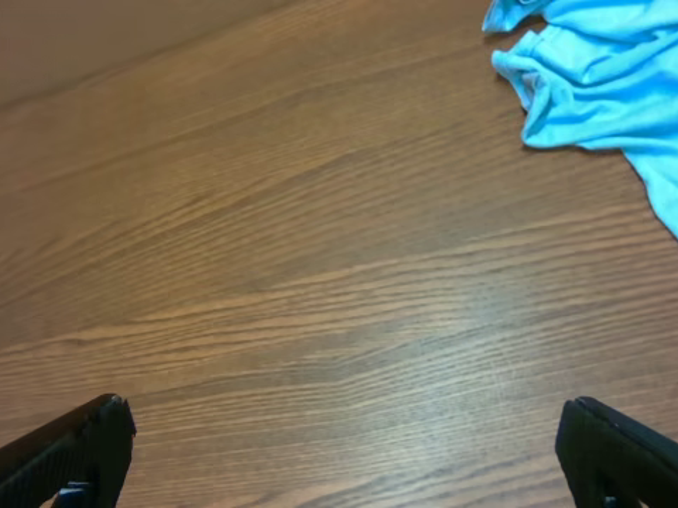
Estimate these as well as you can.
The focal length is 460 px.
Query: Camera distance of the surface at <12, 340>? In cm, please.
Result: About 47.0 cm.
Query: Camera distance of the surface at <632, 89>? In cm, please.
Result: About 36.6 cm.
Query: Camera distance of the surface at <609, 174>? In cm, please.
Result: About 36.1 cm.
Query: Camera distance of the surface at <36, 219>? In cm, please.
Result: About 53.9 cm.
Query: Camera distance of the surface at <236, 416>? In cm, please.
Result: About 36.8 cm.
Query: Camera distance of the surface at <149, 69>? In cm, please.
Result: About 59.6 cm.
